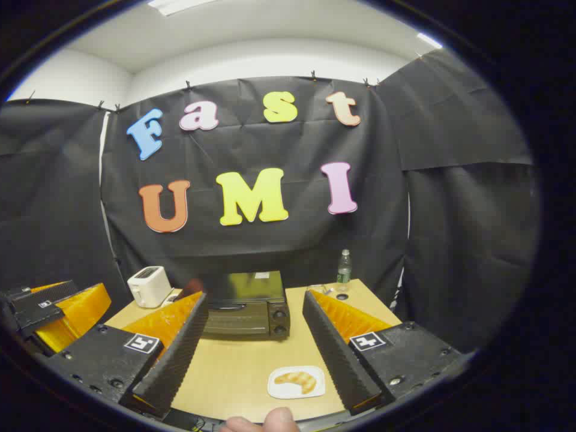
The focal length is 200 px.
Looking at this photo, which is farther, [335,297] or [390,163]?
[390,163]

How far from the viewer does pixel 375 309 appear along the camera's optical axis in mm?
617

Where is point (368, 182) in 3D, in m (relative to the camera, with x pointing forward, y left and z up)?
(1.023, -0.465, 0.217)

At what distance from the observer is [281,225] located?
3.167ft

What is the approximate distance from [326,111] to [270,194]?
26.62 inches

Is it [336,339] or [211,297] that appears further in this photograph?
[211,297]

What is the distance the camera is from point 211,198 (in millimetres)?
908

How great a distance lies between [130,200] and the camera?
2.482 ft

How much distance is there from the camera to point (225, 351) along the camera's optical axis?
1.413 ft

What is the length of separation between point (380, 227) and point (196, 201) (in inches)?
40.43

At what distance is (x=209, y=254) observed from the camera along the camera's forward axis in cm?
92.1

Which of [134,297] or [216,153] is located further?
[216,153]

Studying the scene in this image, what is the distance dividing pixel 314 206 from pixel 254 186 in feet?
1.06

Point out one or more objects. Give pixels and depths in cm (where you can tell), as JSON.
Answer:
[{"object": "croissant", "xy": [296, 379]}, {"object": "shut oven", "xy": [246, 312], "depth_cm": 46.8}]

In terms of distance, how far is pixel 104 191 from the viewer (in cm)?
65.3

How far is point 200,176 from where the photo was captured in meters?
0.89

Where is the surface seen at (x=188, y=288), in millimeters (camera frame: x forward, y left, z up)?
(523, 315, -270)

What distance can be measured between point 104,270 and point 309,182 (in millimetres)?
1216
